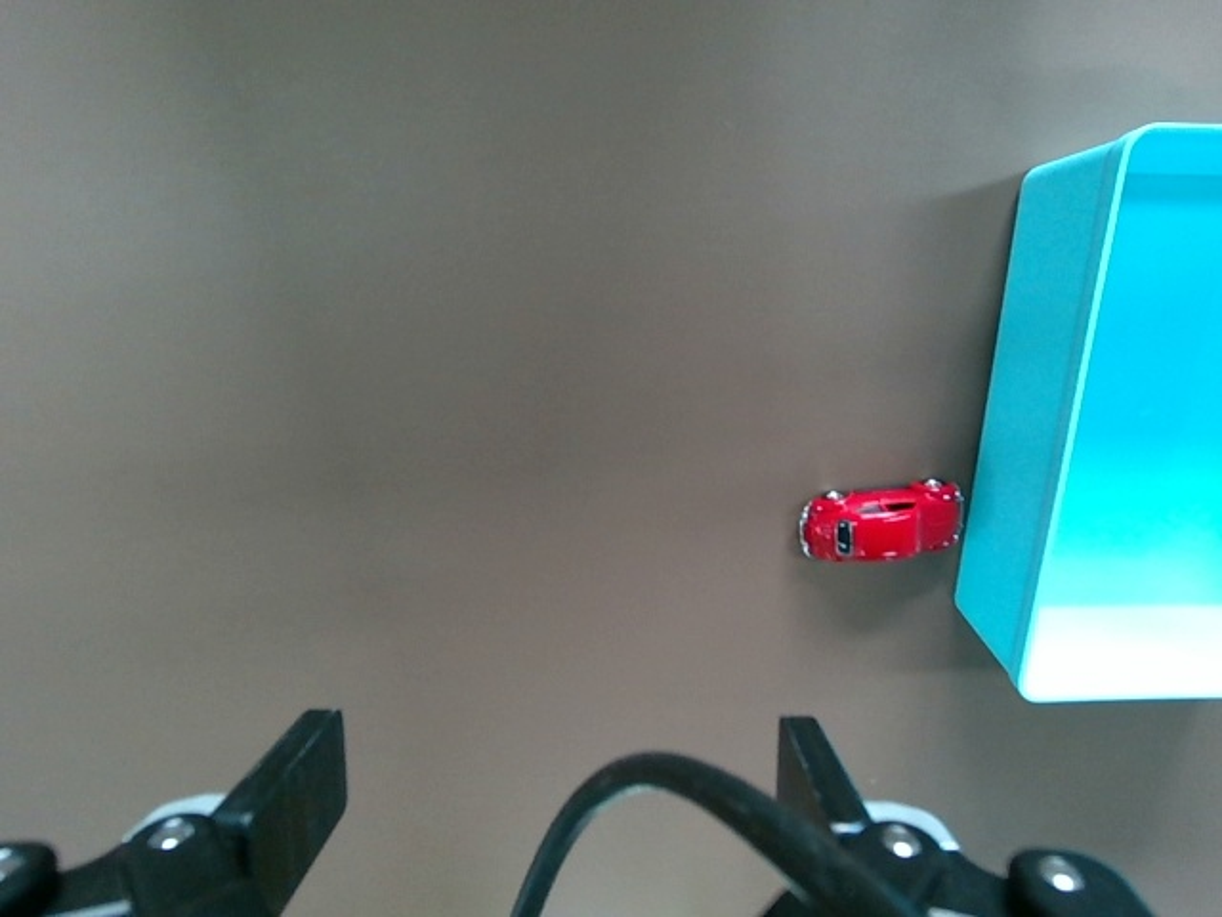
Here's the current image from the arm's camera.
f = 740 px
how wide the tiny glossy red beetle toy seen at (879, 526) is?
4 cm

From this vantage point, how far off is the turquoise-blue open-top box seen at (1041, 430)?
35 cm

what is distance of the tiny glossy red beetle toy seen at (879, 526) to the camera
38 cm

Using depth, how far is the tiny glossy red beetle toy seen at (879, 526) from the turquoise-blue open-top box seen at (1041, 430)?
9 cm

